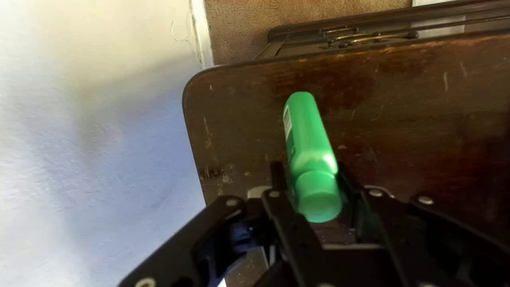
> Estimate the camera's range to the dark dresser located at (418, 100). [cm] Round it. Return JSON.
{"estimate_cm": 21}
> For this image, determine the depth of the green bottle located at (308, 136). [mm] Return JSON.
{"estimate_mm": 166}
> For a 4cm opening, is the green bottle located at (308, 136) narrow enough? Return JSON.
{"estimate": true}
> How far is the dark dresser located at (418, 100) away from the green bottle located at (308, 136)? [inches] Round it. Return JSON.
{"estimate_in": 4}
